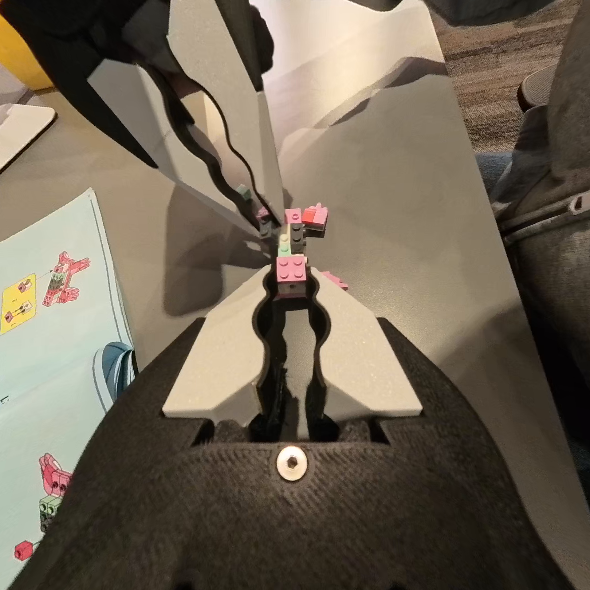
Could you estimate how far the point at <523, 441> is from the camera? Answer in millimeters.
It's roughly 117 millimeters from the lens.

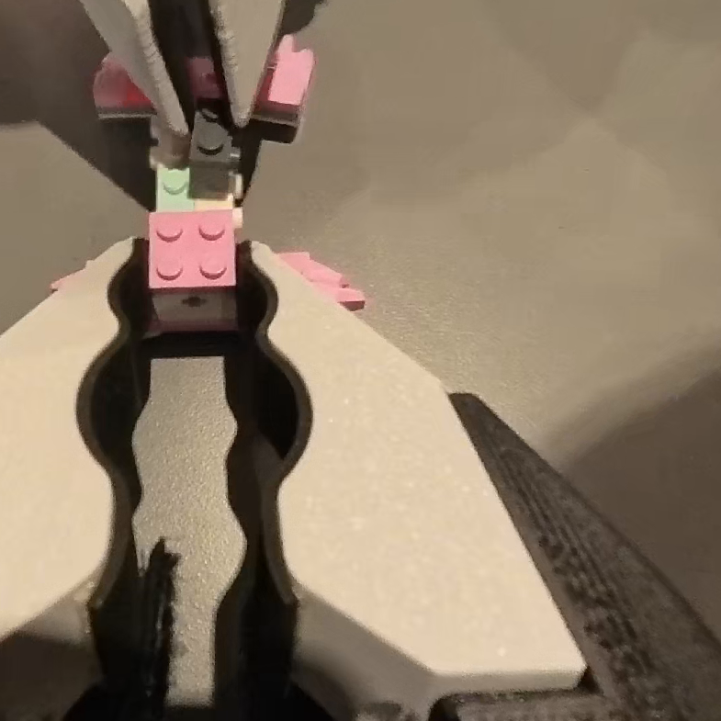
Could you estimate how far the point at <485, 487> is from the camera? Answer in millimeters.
It's roughly 88 millimeters from the lens.

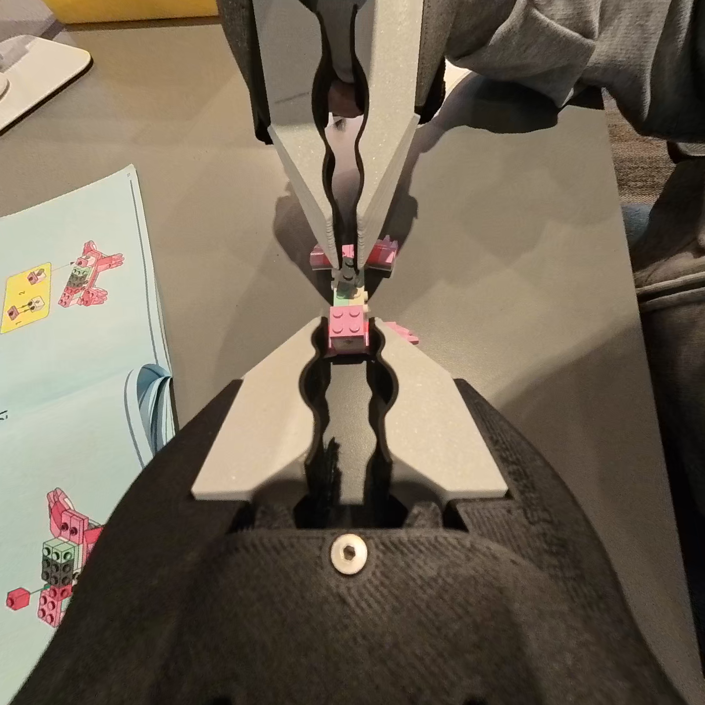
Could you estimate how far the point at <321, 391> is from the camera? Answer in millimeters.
It's roughly 158 millimeters from the lens.

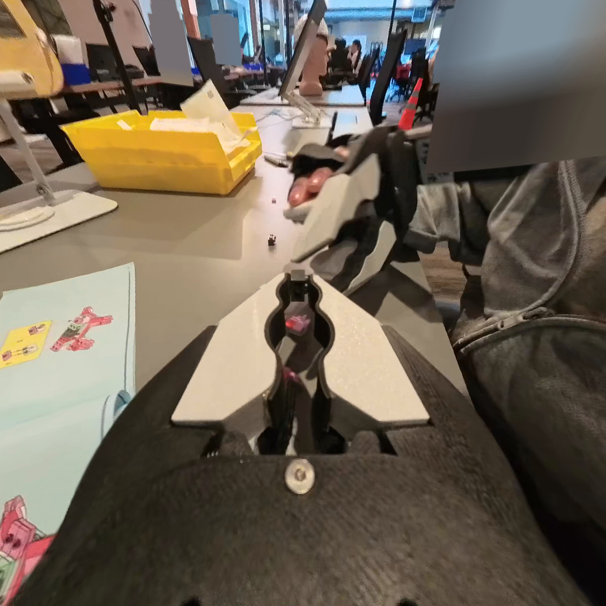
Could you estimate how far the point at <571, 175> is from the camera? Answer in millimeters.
It's roughly 167 millimeters from the lens.

